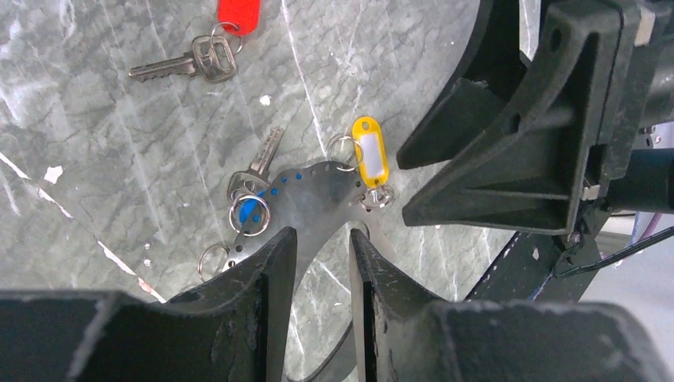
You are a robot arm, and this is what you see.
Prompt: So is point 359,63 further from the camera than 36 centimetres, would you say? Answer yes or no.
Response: No.

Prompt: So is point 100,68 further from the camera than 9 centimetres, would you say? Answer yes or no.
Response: Yes.

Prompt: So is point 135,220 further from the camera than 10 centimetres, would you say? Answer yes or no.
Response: Yes.

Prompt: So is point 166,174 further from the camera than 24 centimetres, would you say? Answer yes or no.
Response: No.

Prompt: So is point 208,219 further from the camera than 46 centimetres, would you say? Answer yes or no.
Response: No.

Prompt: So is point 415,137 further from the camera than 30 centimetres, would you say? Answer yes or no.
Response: No.

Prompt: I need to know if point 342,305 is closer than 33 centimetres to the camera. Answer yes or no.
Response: Yes.

